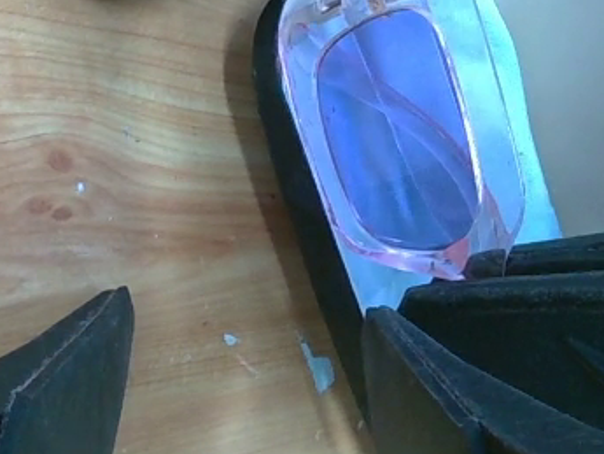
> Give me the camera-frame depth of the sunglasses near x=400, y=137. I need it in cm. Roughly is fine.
About 15 cm from the camera.
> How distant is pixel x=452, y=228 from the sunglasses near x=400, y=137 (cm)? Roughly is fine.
Close to 2 cm.
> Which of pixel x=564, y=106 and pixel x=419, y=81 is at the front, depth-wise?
Pixel x=419, y=81 is nearer the lens.
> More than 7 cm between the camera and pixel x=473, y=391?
yes
